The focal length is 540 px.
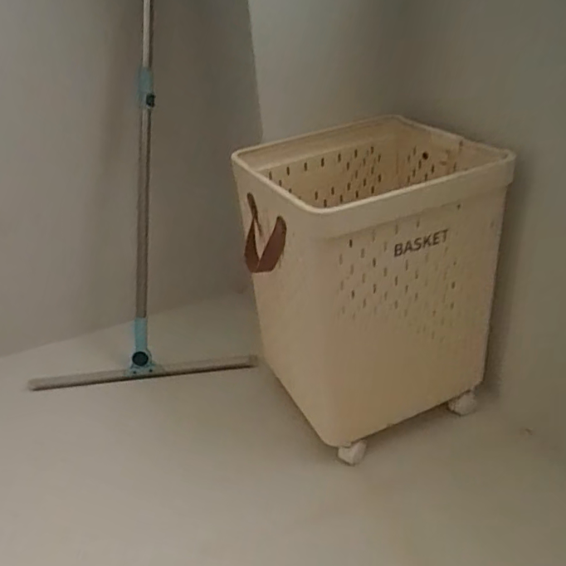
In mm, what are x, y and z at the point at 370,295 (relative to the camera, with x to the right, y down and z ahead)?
(127, 17, 788)

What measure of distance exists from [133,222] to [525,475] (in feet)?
2.96

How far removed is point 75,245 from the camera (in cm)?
124.1

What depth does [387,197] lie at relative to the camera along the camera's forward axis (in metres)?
0.68

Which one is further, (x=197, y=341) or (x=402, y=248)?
(x=197, y=341)

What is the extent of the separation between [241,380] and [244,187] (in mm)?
450

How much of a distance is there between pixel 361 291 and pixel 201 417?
46.9 cm

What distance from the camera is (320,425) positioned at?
104.9 cm

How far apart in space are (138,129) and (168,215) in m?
0.48

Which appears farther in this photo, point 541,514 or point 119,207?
point 119,207

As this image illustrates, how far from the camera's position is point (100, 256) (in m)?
1.24

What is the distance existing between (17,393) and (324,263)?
31.20 inches

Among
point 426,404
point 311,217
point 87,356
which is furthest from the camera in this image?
point 87,356

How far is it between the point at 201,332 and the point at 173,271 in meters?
0.31

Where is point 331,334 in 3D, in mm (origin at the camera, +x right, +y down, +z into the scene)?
(80, 84, 892)

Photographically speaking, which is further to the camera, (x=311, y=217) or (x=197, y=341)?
(x=197, y=341)

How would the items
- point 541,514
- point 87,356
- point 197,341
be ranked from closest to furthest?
point 541,514, point 87,356, point 197,341

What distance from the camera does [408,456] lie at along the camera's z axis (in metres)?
0.93

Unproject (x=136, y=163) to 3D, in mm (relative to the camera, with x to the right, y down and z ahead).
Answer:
(-304, -247, 1125)

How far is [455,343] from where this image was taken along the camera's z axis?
0.90 m

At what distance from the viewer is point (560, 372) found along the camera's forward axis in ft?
3.03

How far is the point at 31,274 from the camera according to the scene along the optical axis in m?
1.28

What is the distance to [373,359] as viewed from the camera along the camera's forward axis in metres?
0.91
